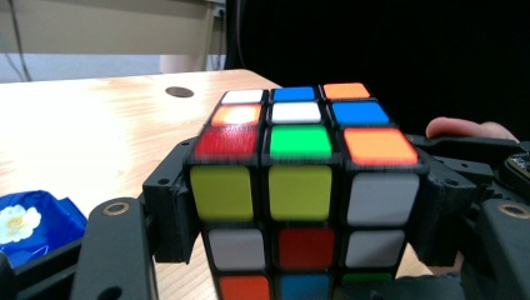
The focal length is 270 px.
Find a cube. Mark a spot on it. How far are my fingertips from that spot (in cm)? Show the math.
Where the fingertips would meet: pixel (288, 154), depth ≈ 11.2 cm
Cube: pixel (300, 143), depth ≈ 7.1 cm
Ahead = object depth - fingertip depth = 7.1 - 11.2 = -4.1 cm
Right of the fingertips ≈ -0.1 cm
Down from the fingertips ≈ -0.4 cm
Total distance = sqrt(ahead^2 + right^2 + down^2) = sqrt((-4.1)^2 + (-0.1)^2 + (-0.4)^2) = 4.1 cm
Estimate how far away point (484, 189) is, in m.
0.122
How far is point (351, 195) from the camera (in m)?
0.067
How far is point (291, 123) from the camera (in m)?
0.080
